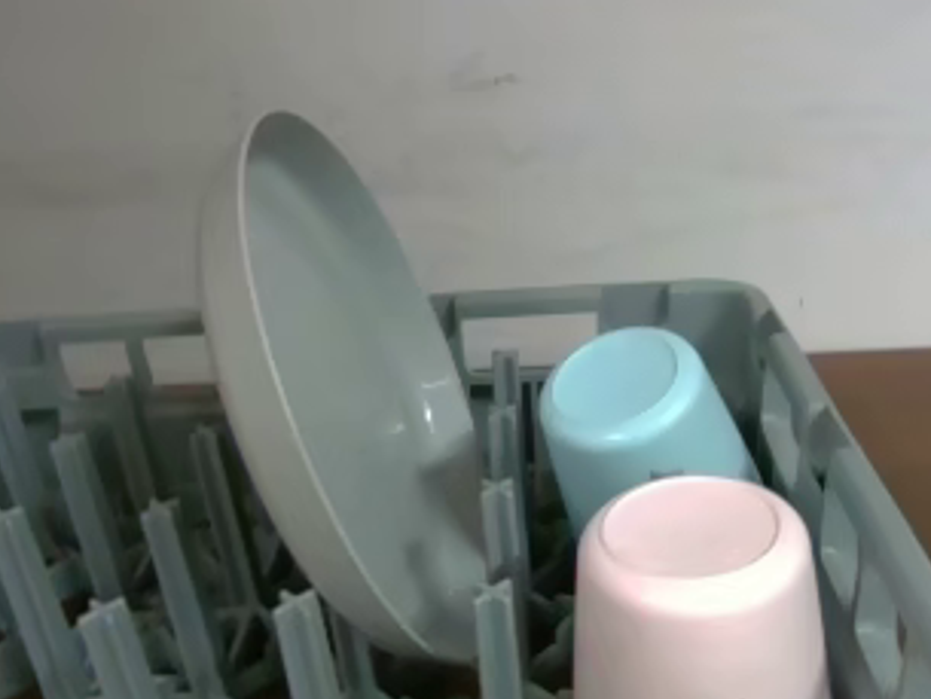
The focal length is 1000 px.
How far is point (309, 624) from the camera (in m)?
0.26
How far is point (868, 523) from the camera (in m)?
0.27
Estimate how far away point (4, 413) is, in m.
0.45
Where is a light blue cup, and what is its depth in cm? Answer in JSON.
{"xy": [642, 428], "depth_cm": 31.5}
